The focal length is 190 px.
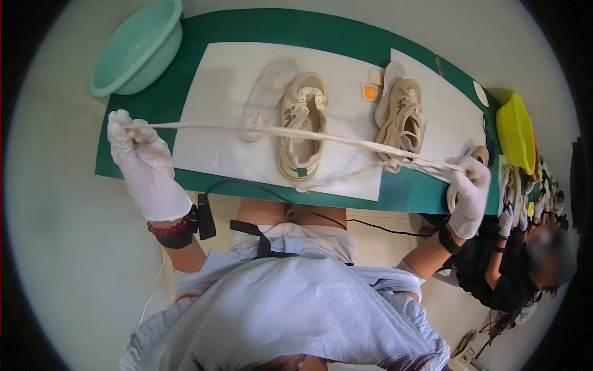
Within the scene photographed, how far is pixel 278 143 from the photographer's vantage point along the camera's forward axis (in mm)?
395

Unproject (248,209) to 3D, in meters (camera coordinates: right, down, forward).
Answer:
(-0.140, 0.075, 0.553)

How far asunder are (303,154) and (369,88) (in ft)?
0.837

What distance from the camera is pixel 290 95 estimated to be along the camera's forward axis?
0.363 metres

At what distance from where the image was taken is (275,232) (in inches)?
22.25

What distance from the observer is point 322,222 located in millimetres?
571

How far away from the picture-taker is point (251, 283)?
0.222 meters

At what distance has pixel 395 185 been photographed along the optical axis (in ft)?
1.426

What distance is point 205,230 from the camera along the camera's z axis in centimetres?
27.2

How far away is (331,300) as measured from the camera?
0.215m

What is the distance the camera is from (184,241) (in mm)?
228

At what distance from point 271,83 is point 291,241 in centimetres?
37.9

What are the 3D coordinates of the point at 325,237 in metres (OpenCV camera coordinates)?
(0.087, 0.154, 0.538)

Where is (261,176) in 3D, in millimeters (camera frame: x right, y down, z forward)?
(-74, -18, 409)
